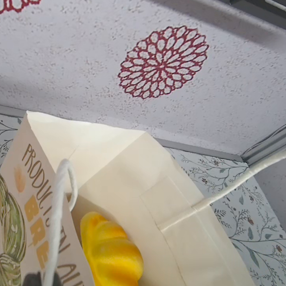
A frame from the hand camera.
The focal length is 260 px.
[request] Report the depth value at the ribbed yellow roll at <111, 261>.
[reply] 23.4 cm
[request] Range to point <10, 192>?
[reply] 18.9 cm
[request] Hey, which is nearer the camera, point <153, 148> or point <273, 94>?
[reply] Point <153, 148>
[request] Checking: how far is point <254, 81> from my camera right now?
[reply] 70.7 cm
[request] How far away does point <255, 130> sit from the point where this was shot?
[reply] 87.8 cm
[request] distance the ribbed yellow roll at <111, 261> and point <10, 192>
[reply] 10.4 cm
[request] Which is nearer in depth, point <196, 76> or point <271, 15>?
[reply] Point <271, 15>
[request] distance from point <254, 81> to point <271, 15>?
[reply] 30.2 cm
